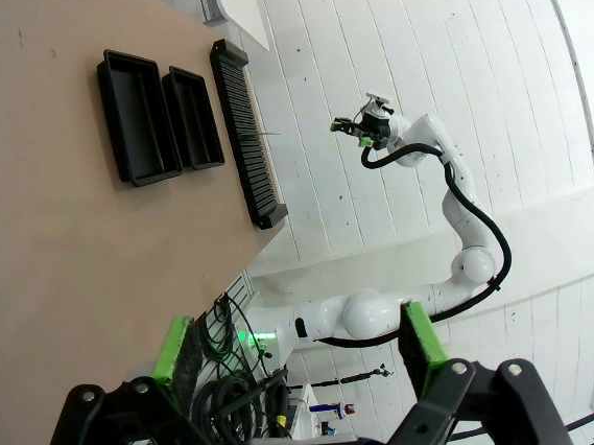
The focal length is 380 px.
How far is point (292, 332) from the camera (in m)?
1.00
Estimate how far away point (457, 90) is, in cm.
190.5
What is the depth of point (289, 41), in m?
2.02
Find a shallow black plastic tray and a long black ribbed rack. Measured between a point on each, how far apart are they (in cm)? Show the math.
Shallow black plastic tray: at (134, 100), depth ≈ 51.3 cm
Long black ribbed rack: at (229, 59), depth ≈ 90.7 cm
Offset across the image ≈ 21.7 cm
Depth offset = 90.7 − 51.3 = 39.4 cm
Total distance = √(offset across the image² + depth offset²) = √(21.7² + 39.4²) = 45.0 cm
